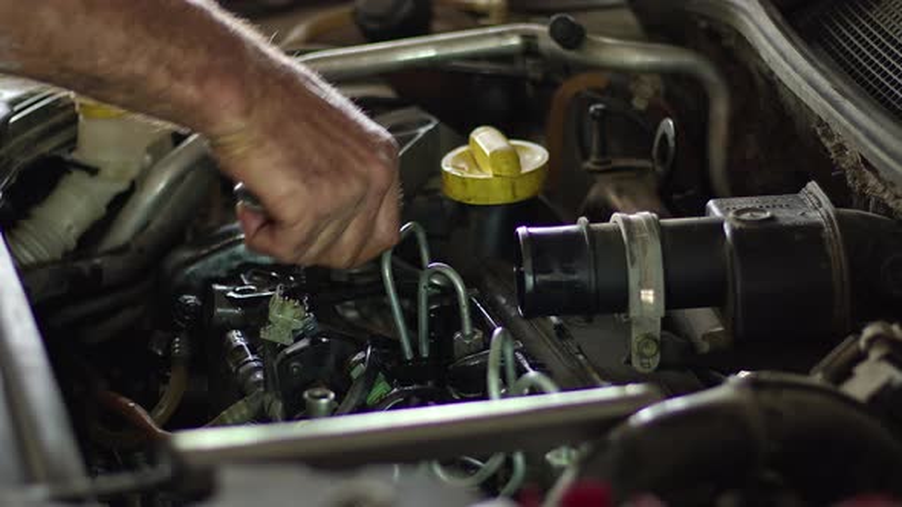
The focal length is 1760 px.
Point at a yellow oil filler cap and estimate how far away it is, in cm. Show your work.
Pixel: (494, 170)
Edge pixels: (442, 174), (546, 165)
Span in the image = sqrt((546 - 442)**2 + (174 - 165)**2) = 104 px
Real span ~ 6.8 cm
Distance from the camera = focal length * real span / span in the image = 1760 * 6.8 / 104 = 115.1 cm
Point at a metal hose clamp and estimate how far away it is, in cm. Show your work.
Pixel: (644, 286)
Edge pixels: (639, 213), (648, 371)
Span in the image = sqrt((648 - 639)**2 + (371 - 213)**2) = 158 px
Real span ~ 8.8 cm
Distance from the camera = focal length * real span / span in the image = 1760 * 8.8 / 158 = 98.0 cm
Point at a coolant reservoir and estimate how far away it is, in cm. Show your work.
Pixel: (87, 190)
Edge pixels: (22, 264), (139, 116)
Span in the image = sqrt((139 - 22)**2 + (264 - 116)**2) = 189 px
Real span ~ 13.5 cm
Distance from the camera = focal length * real span / span in the image = 1760 * 13.5 / 189 = 125.7 cm
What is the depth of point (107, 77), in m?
1.020
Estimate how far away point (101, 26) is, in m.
1.003
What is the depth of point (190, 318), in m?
1.160
